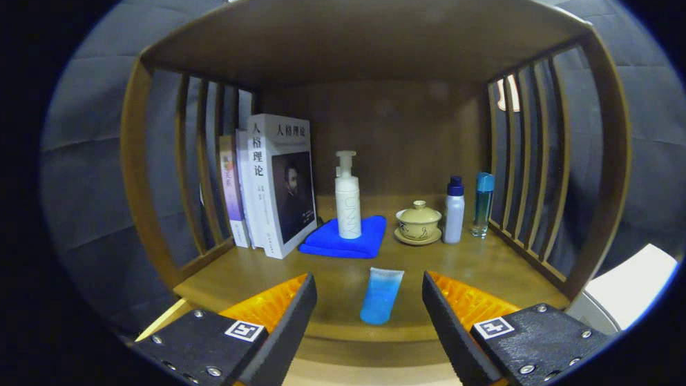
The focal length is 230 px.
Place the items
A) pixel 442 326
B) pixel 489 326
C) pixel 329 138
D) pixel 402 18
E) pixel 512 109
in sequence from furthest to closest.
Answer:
pixel 329 138, pixel 512 109, pixel 402 18, pixel 442 326, pixel 489 326

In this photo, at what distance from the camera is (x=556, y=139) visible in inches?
7.32

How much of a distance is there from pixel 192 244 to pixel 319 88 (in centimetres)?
44.2

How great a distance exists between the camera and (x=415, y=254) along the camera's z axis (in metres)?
0.350

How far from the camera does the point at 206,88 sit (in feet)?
0.997

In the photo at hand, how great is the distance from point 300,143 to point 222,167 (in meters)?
0.159

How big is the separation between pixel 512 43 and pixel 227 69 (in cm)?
43.0

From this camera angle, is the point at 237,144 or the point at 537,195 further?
the point at 237,144

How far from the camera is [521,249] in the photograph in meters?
0.270

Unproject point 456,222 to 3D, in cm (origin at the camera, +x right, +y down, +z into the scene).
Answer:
(19.2, 6.0, 35.0)

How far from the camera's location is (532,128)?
0.797 feet

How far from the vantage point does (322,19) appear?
6.70 inches

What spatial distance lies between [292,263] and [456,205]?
293 millimetres

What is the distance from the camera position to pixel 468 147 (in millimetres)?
421

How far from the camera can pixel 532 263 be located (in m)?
0.232

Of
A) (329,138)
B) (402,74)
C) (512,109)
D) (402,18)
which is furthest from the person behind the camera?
(329,138)

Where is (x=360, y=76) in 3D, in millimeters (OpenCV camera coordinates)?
(30, -270, 400)

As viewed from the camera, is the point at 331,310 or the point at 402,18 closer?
the point at 402,18

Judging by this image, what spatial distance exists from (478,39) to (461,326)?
0.326 metres

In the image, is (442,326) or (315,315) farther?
(315,315)

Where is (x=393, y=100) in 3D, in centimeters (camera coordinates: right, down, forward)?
(10.3, -22.3, 43.1)

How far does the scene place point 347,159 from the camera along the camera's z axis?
0.394m

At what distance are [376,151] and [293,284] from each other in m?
0.386
